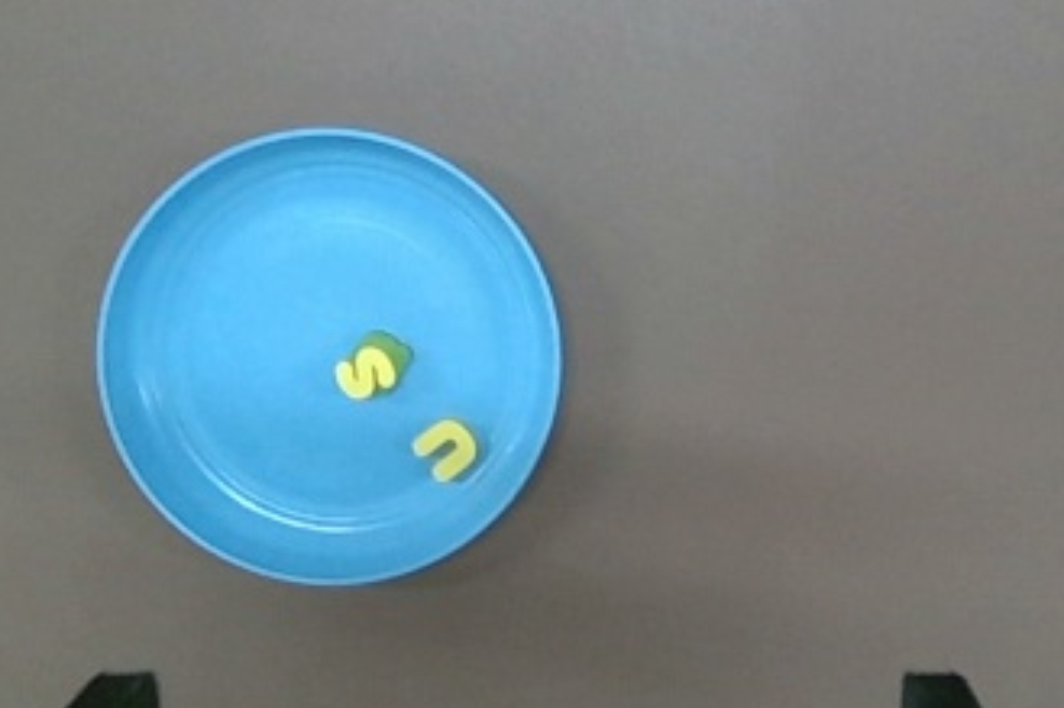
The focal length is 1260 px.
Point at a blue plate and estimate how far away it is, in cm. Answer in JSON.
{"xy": [315, 240], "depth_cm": 55.2}
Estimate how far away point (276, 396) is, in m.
0.556
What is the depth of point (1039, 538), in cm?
57.4
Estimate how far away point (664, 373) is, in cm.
56.6
